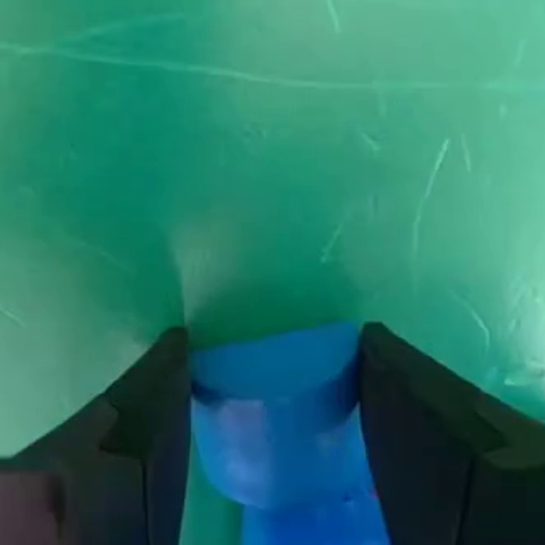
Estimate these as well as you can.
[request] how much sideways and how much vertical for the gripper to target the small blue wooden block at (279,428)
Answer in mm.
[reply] Approximately 2 millimetres right and 9 millimetres down.
